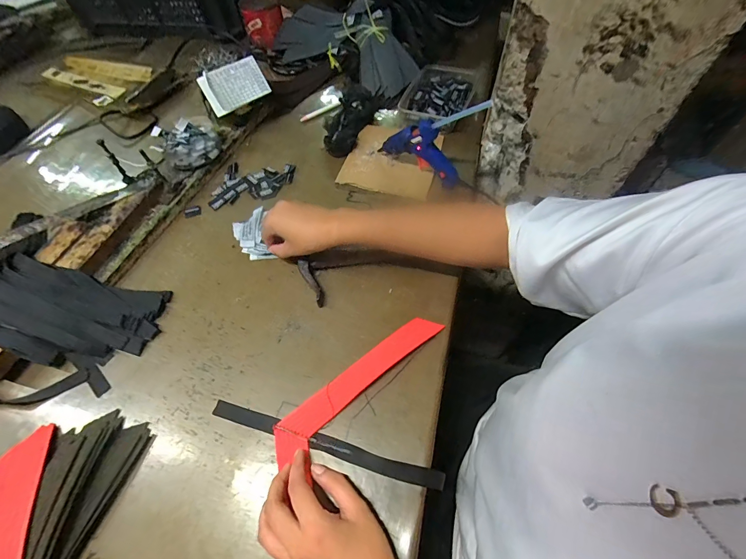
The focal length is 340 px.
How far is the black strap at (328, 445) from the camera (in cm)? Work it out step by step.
Edge pixels: (214, 408), (443, 483)
Physical span ≈ 25.1 cm
Apparent span = √((443 - 214)² + (483 - 408)²) = 241 px
Distance from the camera = focal length · physical span / apparent span = 340 · 25.1 / 241 = 35.4 cm
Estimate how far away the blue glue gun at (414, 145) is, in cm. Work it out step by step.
Edge pixels: (383, 142), (459, 182)
Physical span ≈ 13.4 cm
Apparent span = √((459 - 383)² + (182 - 142)²) = 86 px
Distance from the camera = focal length · physical span / apparent span = 340 · 13.4 / 86 = 53.0 cm
